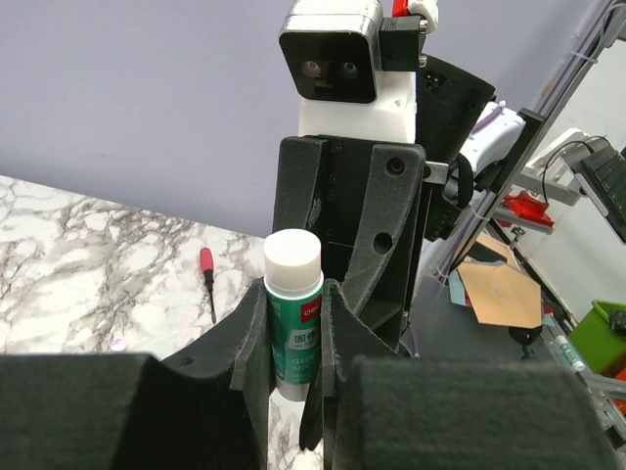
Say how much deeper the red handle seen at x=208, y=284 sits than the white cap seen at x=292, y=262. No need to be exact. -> ~55 cm
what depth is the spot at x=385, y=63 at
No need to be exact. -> ~17 cm
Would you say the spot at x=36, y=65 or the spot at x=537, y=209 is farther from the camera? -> The spot at x=537, y=209
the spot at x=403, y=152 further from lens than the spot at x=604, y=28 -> No
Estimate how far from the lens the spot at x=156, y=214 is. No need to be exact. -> ~78 cm
